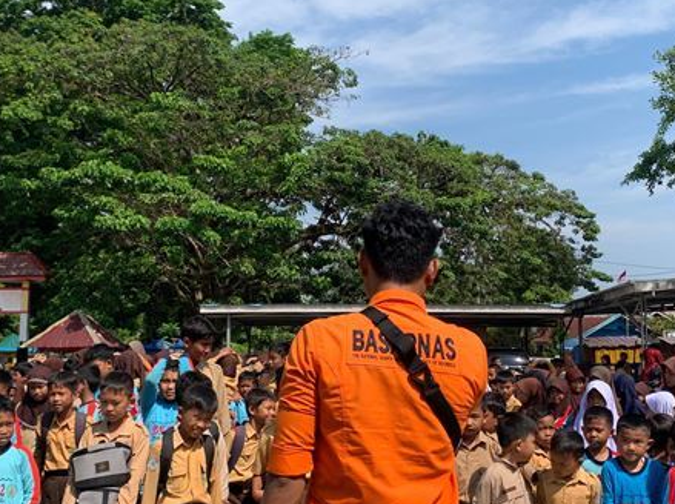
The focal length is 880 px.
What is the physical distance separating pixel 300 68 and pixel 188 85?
2.91 m

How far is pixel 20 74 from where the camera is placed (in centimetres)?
2083

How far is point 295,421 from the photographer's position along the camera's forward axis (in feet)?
7.49

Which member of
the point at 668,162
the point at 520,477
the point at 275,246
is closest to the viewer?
the point at 520,477

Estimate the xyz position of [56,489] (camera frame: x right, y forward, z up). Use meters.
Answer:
(-1.92, 5.99, -1.62)

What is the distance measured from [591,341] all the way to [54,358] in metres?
18.1

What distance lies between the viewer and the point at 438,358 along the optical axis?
2.35m

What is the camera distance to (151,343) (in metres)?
18.5

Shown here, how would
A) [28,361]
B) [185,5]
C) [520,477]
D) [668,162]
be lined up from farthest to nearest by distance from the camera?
[185,5] > [668,162] > [28,361] > [520,477]

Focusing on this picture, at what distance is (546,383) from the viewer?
8.54 m

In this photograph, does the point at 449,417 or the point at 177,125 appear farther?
the point at 177,125

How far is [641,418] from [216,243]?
536 inches

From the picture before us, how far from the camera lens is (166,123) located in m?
19.2

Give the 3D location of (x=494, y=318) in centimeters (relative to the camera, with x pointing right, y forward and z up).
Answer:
(276, 1544, -118)

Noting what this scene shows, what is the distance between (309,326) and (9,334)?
25.1m

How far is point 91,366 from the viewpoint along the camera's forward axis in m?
7.31

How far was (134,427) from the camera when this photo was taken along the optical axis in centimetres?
514

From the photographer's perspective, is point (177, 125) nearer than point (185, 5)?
Yes

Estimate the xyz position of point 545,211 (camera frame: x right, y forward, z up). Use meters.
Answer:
(5.48, 23.21, 1.08)

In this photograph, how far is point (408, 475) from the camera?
229 centimetres

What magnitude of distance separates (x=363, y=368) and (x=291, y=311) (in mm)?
12898

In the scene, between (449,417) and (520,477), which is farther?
(520,477)

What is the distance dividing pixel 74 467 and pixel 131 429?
1.26ft
